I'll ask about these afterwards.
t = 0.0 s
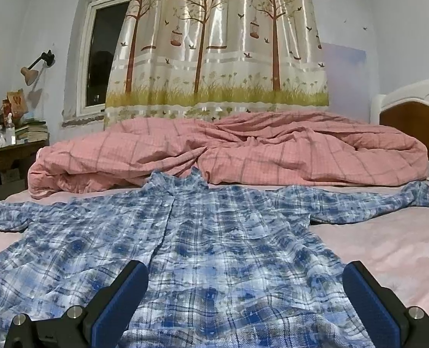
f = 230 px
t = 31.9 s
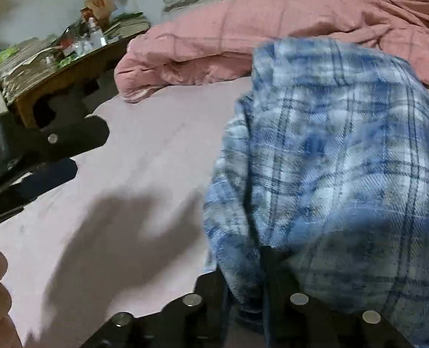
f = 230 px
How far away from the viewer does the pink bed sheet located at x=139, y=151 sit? approx. 33.7 cm
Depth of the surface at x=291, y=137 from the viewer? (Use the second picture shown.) approx. 12.4 cm
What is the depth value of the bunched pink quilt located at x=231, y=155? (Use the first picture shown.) approx. 78.1 cm
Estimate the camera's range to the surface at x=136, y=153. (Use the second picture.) approx. 33.5 cm
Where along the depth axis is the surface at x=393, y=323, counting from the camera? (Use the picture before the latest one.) approx. 4.9 cm
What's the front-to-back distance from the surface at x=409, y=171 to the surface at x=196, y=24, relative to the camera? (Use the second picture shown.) approx. 35.3 cm
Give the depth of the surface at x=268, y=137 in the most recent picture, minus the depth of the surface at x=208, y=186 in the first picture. -64.2 cm
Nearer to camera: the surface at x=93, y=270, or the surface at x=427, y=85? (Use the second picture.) the surface at x=93, y=270
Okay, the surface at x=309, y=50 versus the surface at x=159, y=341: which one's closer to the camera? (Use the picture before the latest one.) the surface at x=159, y=341
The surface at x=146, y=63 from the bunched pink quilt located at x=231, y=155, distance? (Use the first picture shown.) approx. 83.2 cm
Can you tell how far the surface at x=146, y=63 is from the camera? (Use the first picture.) approx. 118.4 cm
